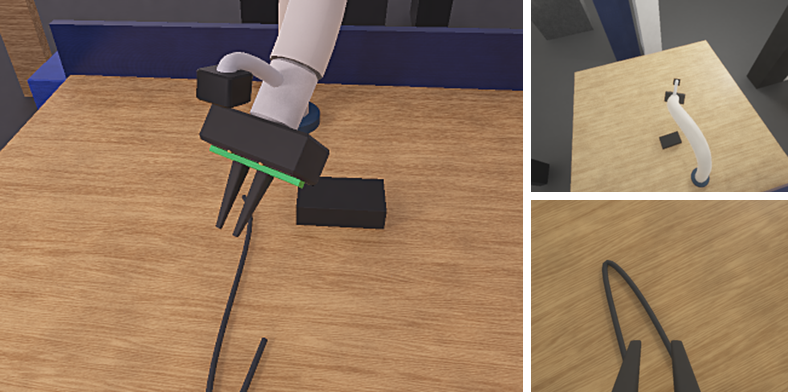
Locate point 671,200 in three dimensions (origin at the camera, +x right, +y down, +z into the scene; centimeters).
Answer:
(1.5, -11.9, 32.2)

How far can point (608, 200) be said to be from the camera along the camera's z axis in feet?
1.059

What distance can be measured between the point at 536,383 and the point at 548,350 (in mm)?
36

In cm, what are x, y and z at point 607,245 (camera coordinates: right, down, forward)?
(-6.3, -6.1, 30.3)

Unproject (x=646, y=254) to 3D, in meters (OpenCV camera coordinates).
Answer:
(-0.016, -0.050, 0.299)

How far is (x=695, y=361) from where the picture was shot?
0.853ft

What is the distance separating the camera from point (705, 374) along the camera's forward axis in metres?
0.256

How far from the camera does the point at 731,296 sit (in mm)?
282

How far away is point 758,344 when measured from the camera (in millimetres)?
265

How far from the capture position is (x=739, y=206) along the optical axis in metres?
0.318

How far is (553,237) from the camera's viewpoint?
307mm

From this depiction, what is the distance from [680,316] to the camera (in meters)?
0.275

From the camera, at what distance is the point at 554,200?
324 millimetres
